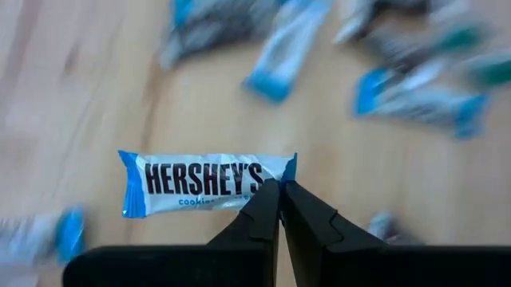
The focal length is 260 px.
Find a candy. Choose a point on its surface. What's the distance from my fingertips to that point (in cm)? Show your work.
Where the fingertips would meet: at (281, 191), depth ≈ 11.0 cm
Candy: at (180, 182), depth ≈ 11.0 cm
Forward = object depth - fingertip depth = 11.0 - 11.0 = 0.0 cm
Right of the fingertips ≈ -4.3 cm
Down from the fingertips ≈ -0.4 cm
Total distance = √(forward² + right² + down²) = √(0.0² + (-4.3)² + (-0.4)²) = 4.3 cm
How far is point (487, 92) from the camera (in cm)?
20.6
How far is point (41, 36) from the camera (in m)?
0.199
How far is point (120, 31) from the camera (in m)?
0.202
